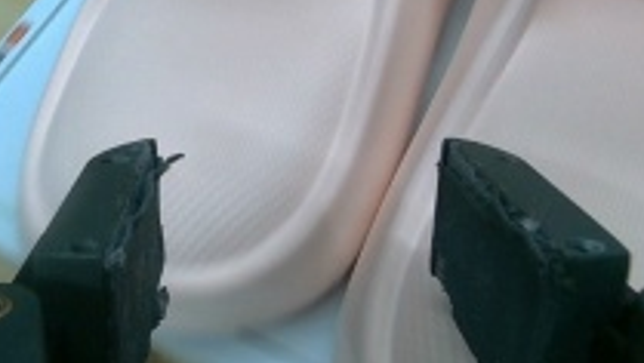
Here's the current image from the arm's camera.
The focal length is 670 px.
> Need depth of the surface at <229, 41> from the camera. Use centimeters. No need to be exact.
20
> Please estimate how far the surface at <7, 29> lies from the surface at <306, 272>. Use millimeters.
388
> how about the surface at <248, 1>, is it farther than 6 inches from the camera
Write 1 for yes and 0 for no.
1
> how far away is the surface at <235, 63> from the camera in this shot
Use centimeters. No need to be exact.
19
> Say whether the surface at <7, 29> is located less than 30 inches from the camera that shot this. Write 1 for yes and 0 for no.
1
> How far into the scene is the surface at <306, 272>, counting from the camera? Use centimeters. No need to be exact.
16
